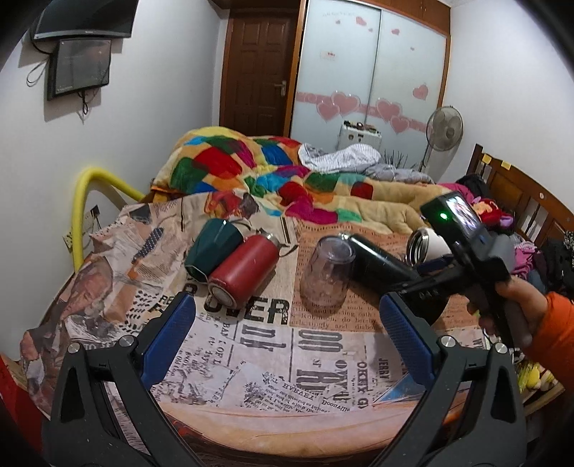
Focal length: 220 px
Down or up in the picture: which way must the dark green cup go to end up at the newspaper-print cloth at <251, 345>?
down
Toward the newspaper-print cloth at <251, 345>, does the red flask need to move up or down in the image?
down
Is the red flask less than 1 in in width?
nope
